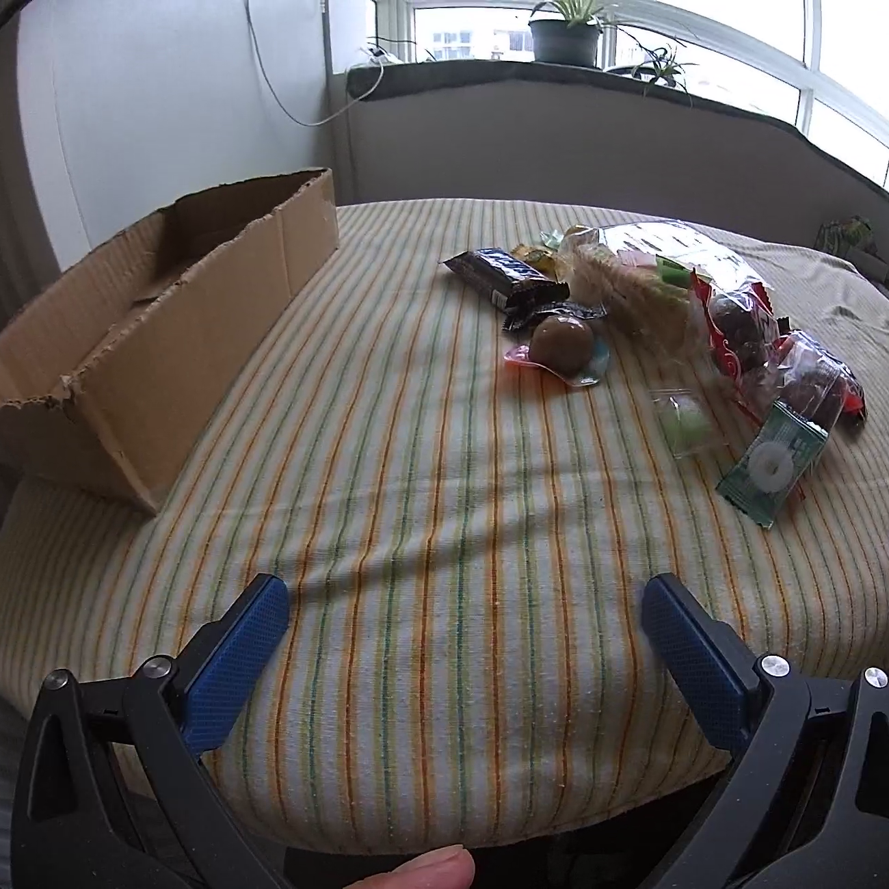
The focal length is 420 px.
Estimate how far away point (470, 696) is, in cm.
9.1
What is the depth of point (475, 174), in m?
0.663
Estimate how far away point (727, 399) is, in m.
0.163
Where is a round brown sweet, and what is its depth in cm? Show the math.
Pixel: (563, 344)
Opposite edges: (535, 331), (591, 357)
Apparent span = √((591 − 535)² + (357 − 331)²) = 62 px
True span ≈ 2.6 cm
Distance = focal length × true span / apparent span = 420 × 2.6 / 62 = 17.6 cm
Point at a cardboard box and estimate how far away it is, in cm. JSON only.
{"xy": [107, 377], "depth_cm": 9.1}
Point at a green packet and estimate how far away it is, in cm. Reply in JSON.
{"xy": [756, 485], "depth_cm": 12.2}
